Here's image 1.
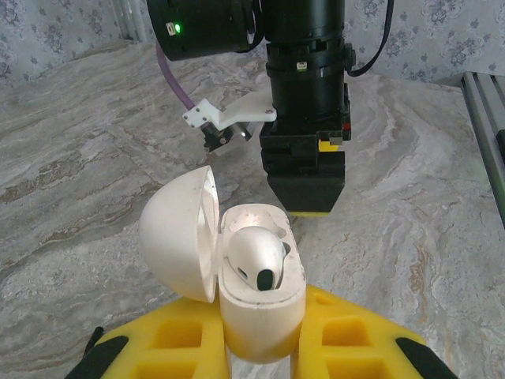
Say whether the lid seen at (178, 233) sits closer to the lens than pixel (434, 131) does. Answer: Yes
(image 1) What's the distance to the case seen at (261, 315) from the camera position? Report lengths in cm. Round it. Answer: 6 cm
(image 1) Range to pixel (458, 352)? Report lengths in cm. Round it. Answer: 22 cm
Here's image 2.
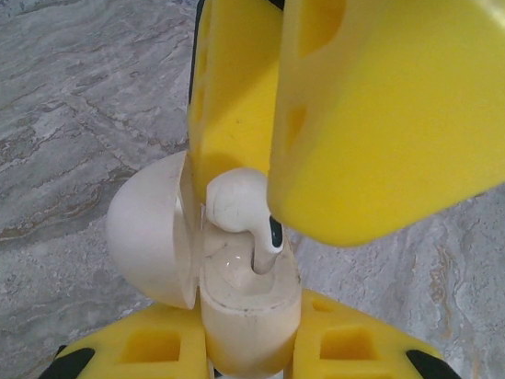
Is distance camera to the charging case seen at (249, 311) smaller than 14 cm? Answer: Yes
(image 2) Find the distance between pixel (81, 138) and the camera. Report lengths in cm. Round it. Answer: 35 cm
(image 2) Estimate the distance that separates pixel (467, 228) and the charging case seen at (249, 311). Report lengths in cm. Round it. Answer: 30 cm
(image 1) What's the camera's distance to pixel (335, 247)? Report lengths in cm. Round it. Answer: 28 cm
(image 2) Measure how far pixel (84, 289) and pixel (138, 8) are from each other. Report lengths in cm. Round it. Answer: 50 cm
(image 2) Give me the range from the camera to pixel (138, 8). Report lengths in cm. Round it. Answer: 58 cm
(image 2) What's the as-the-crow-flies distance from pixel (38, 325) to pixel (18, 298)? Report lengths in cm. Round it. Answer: 3 cm
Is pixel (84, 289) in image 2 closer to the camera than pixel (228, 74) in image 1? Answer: Yes
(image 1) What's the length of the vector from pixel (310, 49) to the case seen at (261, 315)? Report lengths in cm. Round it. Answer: 19 cm
